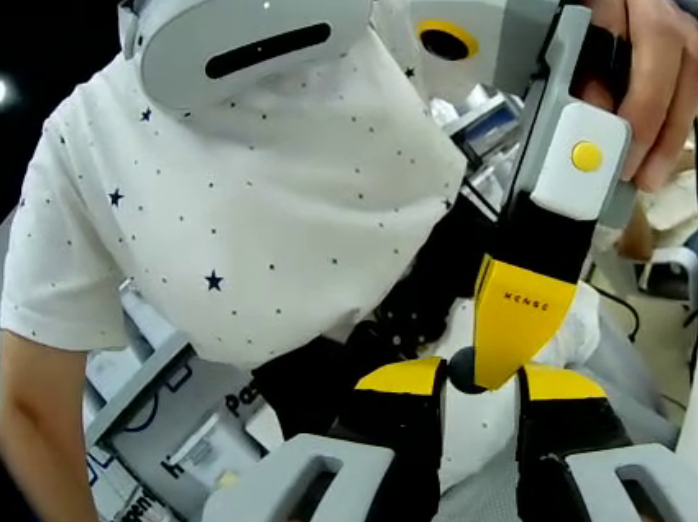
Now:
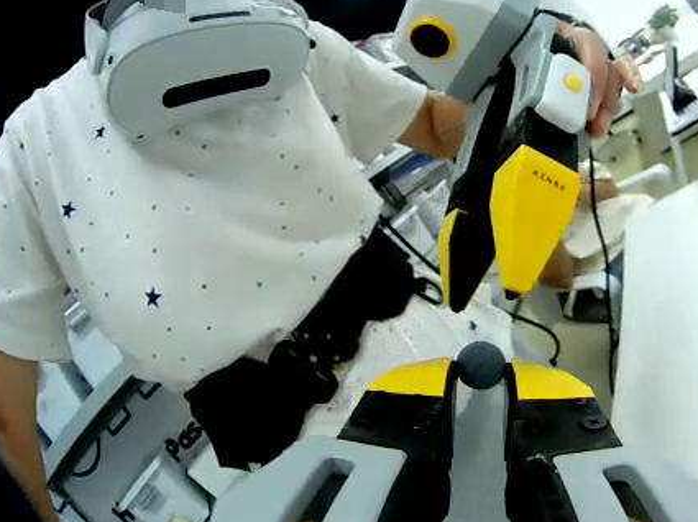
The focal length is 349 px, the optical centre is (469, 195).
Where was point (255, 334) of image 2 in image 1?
[331, 314]
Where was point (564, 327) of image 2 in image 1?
[641, 301]
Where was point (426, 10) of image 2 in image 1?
moved
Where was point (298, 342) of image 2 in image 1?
[380, 322]
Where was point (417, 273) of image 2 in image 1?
hidden
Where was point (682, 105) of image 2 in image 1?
out of view
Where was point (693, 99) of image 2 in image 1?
out of view
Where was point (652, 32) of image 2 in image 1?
out of view
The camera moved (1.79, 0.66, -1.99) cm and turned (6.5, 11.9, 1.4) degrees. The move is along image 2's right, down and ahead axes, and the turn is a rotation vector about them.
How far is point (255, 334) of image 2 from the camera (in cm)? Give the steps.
In image 1: (331, 314)
Lens distortion: too large to triangulate
Estimated depth ~ 17.8 cm
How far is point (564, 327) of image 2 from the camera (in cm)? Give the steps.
In image 1: (641, 301)
Lens distortion: too large to triangulate
Estimated depth ~ 126.0 cm
